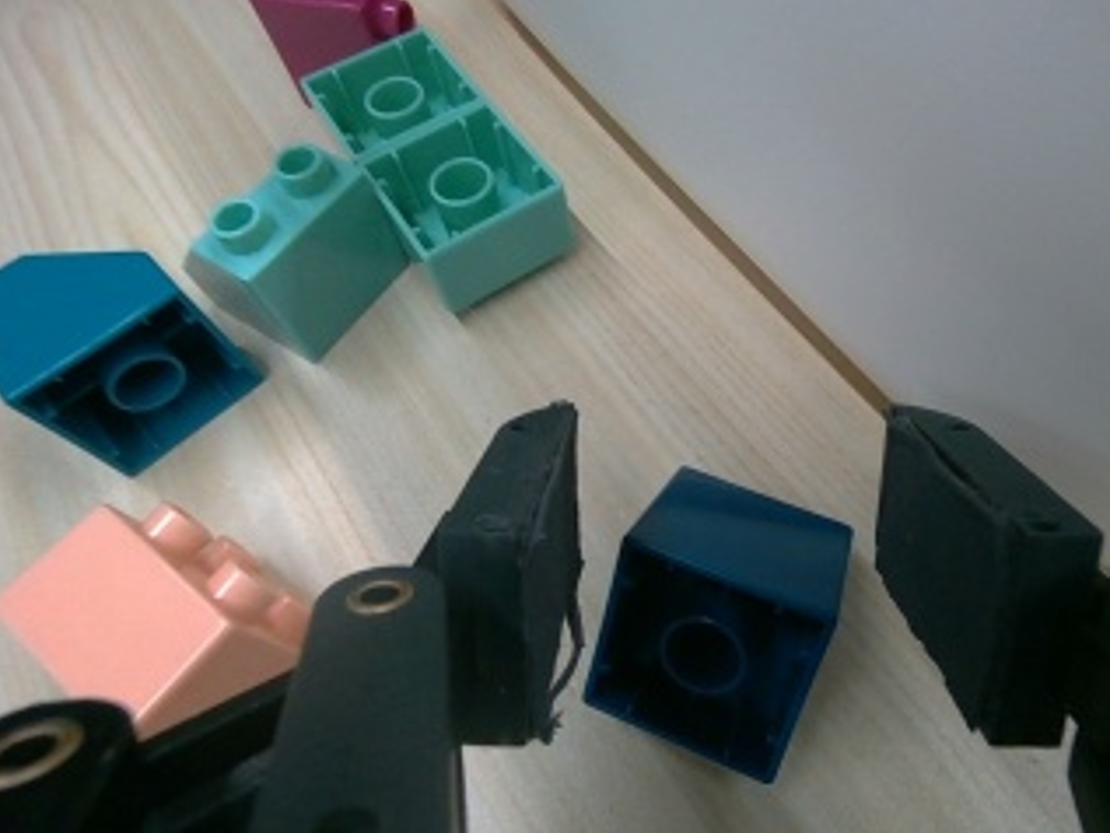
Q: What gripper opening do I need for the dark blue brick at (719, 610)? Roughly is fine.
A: 3cm
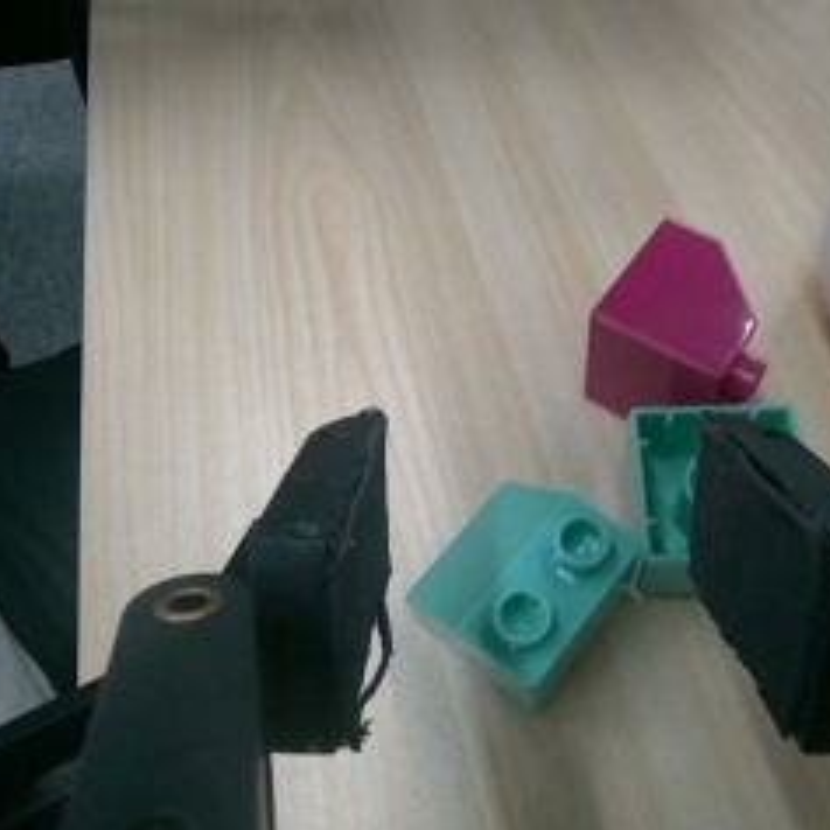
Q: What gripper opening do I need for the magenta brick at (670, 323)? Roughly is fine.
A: 3cm
